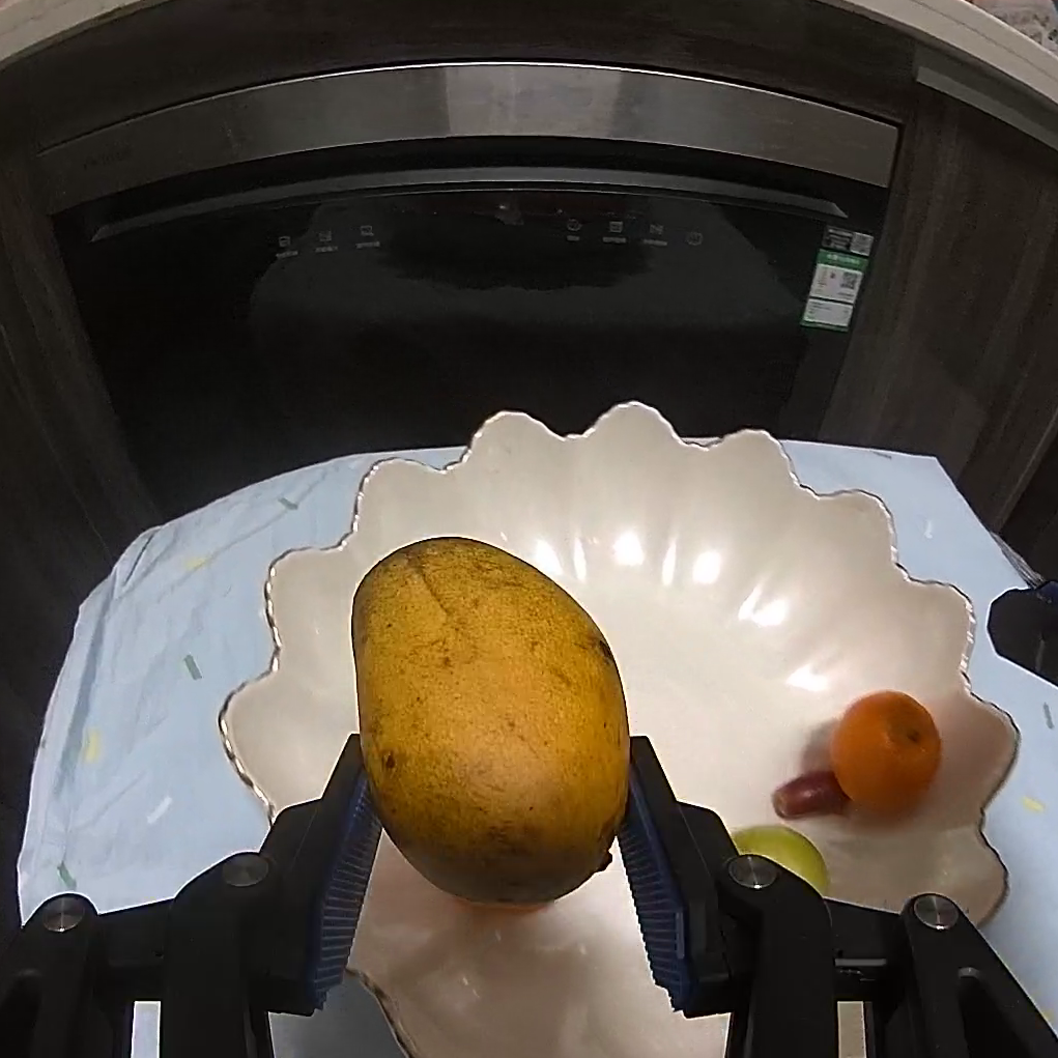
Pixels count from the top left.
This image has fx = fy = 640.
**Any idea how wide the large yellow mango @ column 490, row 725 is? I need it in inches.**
Looks like 1.8 in.

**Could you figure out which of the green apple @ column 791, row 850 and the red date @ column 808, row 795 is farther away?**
I think the red date.

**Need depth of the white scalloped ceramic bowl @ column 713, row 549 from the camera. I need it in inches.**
Around 11.4 in.

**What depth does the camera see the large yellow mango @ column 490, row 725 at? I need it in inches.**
3.7 in, roughly.

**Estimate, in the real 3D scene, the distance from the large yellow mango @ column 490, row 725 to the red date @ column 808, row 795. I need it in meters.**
Close to 0.181 m.

